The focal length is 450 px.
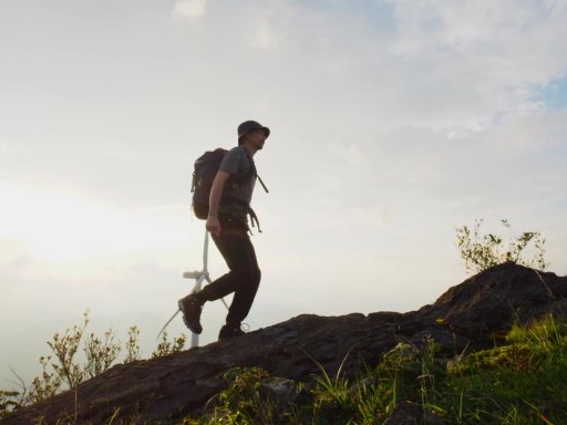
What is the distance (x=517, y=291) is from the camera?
20.6 ft

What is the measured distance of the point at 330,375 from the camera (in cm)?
468

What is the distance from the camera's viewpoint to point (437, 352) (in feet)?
15.5

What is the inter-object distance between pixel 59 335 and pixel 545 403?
9.29m

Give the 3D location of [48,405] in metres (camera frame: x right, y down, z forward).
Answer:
(-2.75, 2.26, 5.30)

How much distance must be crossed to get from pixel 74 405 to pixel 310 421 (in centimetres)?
316

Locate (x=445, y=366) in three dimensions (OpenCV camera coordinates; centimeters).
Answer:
(147, 140, 402)

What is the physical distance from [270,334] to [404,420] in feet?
10.7

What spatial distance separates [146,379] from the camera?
5391mm

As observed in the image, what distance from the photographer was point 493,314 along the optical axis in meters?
5.82

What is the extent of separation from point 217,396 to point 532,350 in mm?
3069

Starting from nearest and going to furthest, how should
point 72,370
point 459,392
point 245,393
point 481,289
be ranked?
point 459,392 → point 245,393 → point 481,289 → point 72,370

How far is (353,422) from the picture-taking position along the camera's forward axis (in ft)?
10.8

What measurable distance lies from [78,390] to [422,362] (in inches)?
166

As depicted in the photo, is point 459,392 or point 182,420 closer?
point 459,392

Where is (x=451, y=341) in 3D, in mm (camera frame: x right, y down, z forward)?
(1895, 1456, 4997)

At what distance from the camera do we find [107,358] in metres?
9.98

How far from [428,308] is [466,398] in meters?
3.93

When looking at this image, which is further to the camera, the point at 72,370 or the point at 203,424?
the point at 72,370

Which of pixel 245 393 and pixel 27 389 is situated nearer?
pixel 245 393

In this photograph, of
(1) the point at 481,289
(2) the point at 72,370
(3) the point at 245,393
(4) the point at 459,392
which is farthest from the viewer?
(2) the point at 72,370

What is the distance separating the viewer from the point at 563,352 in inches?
152

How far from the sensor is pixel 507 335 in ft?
16.4
